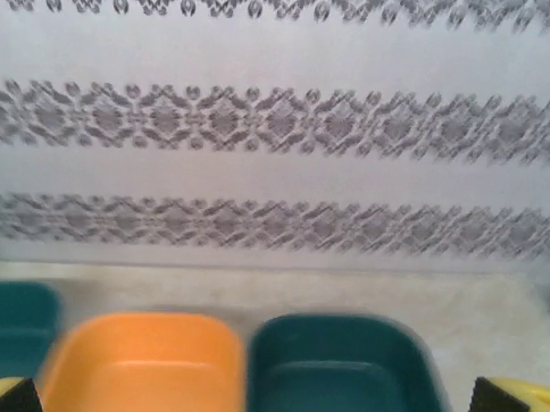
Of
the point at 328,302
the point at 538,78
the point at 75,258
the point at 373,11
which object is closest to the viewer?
the point at 373,11

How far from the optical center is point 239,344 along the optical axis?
1.289 feet

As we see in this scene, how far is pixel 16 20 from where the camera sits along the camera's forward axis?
40.4cm

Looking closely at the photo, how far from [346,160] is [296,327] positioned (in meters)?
0.19

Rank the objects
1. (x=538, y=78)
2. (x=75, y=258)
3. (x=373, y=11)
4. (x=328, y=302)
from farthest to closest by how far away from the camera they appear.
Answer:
(x=75, y=258) → (x=328, y=302) → (x=538, y=78) → (x=373, y=11)

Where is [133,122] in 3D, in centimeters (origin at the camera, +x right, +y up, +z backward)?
(-14.7, 8.7, -46.3)

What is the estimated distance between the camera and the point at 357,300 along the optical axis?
533mm

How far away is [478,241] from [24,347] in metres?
0.53

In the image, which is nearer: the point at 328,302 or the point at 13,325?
the point at 13,325

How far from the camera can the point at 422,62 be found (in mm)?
433

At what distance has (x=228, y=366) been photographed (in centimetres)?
41.0

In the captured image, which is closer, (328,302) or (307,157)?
(307,157)

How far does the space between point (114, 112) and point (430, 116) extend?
0.32 m

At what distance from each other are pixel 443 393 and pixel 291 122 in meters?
0.29

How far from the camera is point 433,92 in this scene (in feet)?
1.48

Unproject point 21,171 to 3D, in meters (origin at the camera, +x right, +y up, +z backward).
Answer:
(-0.289, 0.039, -0.496)

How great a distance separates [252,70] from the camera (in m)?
0.43

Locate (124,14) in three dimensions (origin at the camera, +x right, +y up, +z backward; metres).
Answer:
(-0.135, 0.172, -0.402)

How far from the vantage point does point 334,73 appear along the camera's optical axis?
1.434ft

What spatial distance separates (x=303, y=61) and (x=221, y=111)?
9.5 cm

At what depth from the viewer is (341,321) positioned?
434mm

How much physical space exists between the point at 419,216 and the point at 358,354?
0.18m

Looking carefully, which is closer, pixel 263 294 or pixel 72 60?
pixel 72 60
